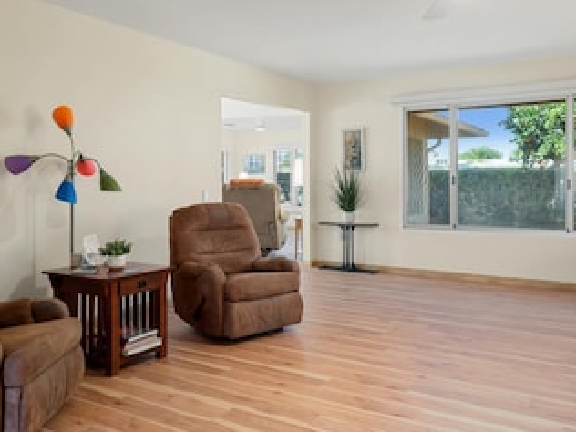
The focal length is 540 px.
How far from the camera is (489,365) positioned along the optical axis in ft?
11.5

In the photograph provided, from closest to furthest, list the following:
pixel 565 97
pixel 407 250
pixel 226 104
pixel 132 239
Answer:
pixel 132 239 < pixel 565 97 < pixel 407 250 < pixel 226 104

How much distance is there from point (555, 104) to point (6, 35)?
17.6 ft

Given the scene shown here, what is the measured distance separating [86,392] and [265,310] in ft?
4.57

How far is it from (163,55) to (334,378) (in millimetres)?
3255

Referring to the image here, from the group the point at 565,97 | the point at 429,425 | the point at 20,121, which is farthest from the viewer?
the point at 565,97

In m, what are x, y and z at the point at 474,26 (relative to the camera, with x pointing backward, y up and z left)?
(-4.48, 1.64, -1.61)

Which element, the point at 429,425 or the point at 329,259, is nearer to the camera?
the point at 429,425

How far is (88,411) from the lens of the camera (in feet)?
9.45

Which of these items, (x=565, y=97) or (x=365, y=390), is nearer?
(x=365, y=390)

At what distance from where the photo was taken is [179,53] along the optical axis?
16.6 feet

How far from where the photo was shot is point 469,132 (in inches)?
251

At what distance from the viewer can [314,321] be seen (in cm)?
463

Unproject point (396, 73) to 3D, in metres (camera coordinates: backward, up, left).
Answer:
(-6.58, 1.79, -1.36)

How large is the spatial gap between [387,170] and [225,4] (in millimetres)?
3614

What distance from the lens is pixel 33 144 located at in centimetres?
392

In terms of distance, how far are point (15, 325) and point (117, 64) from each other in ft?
7.81

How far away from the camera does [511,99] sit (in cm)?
599

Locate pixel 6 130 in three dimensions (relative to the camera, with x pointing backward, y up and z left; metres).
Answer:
(-3.74, 0.61, 1.96)

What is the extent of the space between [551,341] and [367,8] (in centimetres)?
283

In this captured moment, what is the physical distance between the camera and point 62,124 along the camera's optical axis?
145 inches

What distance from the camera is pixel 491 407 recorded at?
2.87m
